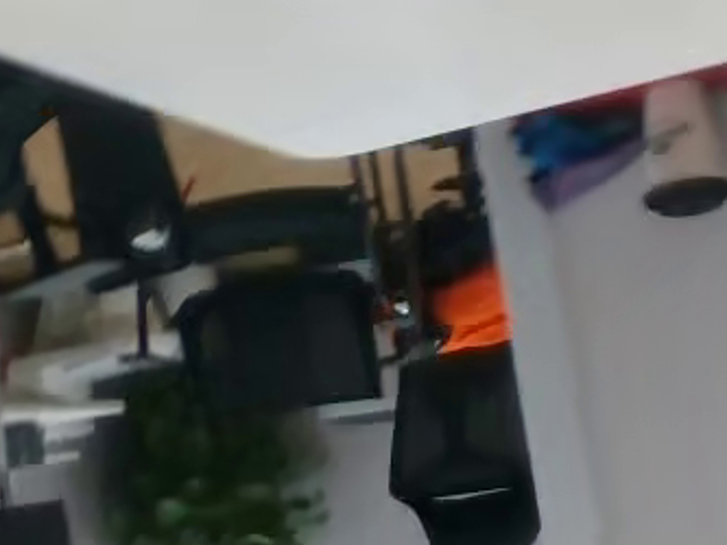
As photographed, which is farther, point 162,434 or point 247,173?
point 162,434

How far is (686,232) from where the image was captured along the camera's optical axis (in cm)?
140.4

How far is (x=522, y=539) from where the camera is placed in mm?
3019

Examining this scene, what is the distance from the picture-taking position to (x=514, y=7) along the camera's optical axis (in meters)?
0.458

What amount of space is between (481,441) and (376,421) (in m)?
0.949

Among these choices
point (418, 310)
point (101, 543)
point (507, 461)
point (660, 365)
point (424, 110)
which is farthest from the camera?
point (101, 543)

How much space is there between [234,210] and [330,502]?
1.726 meters

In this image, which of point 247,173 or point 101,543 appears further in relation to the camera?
point 101,543

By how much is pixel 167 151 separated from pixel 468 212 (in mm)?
1371

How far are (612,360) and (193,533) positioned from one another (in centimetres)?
253.2

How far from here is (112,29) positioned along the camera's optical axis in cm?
40.8

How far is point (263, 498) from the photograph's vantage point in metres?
3.873

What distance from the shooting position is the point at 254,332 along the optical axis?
8.877 ft

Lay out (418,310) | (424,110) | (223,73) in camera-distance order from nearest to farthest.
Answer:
(223,73) < (424,110) < (418,310)

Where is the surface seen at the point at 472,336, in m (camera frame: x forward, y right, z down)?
(2.852, 0.232, 0.137)

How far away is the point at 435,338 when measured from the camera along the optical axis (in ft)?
8.869

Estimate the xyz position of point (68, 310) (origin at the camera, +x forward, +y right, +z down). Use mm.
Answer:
(3535, -787, 101)

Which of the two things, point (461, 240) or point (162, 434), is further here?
point (162, 434)

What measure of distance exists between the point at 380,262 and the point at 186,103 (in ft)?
7.096

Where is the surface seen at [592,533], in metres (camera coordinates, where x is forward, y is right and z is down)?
(1.426, 0.244, 0.279)

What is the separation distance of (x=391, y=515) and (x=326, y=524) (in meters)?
0.217

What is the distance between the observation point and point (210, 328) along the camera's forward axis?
2.747 m

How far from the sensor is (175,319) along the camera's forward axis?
111.02 inches
